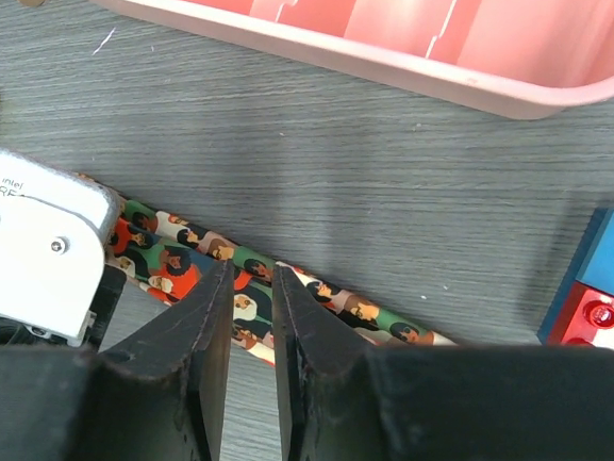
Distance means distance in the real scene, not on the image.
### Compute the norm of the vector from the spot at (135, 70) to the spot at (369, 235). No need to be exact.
19 cm

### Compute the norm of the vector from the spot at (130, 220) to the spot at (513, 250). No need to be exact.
22 cm

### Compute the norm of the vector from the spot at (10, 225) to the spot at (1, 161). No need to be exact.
2 cm

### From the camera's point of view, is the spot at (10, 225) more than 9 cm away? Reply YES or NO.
YES

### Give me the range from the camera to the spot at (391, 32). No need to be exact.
24 cm

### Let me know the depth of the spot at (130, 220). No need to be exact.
29 cm

